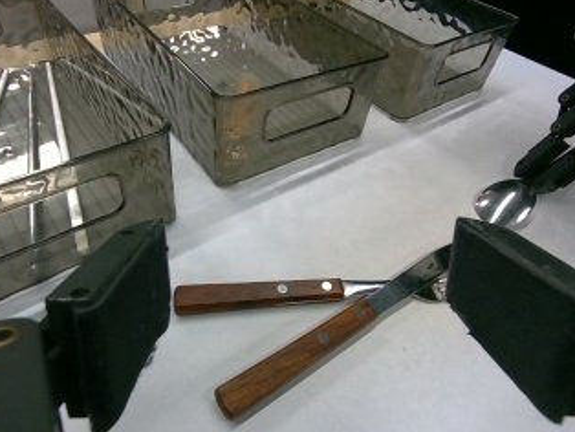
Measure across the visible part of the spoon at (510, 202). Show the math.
Real size ≈ 3.9 cm
Edge pixels: (481, 193), (531, 209)
Apparent size = √((531 - 481)² + (209 - 193)²) = 52 px
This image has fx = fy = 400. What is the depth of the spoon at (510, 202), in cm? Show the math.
Depth = focal length × real size / apparent size = 400 × 3.9 / 52 = 30.0 cm
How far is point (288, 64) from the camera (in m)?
0.416
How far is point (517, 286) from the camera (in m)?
0.074
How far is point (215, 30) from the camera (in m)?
0.480
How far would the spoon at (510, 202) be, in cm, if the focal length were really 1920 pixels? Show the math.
Depth = focal length × real size / apparent size = 1920 × 3.9 / 52 = 144.0 cm
